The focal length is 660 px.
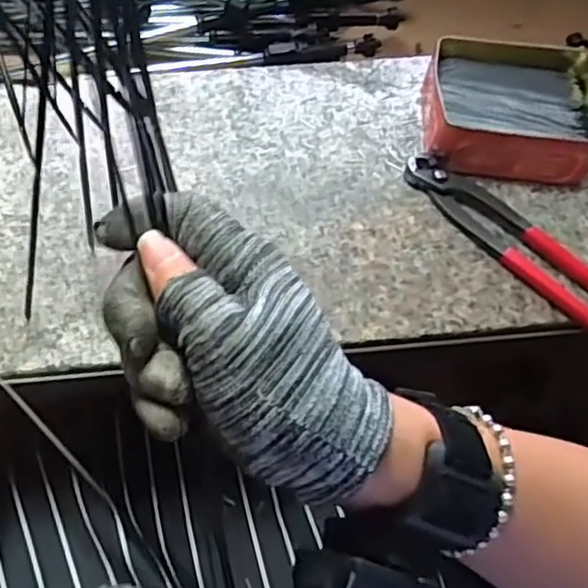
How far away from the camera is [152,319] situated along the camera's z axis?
0.793ft

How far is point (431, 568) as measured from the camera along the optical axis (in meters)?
0.275

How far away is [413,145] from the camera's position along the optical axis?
0.520m

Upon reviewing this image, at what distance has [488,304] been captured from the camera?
46.1 cm

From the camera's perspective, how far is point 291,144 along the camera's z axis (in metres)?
0.509

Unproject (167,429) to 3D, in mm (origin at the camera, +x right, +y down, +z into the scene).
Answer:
(-47, 48, 241)

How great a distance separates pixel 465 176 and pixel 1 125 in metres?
0.359

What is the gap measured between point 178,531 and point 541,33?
21.88 inches

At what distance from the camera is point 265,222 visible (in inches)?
18.62

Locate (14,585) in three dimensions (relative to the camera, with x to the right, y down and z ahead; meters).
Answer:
(-0.197, 0.202, 0.461)

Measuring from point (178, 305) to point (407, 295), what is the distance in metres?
0.251

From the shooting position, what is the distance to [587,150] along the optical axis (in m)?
0.487

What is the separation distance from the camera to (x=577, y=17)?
651 mm

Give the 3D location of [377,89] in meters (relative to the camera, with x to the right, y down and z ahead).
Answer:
(0.068, -0.172, 0.550)

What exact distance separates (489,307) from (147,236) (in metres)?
0.281

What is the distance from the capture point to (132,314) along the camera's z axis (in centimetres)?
23.7

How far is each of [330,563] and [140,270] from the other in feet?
0.424

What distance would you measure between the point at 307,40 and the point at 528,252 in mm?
257
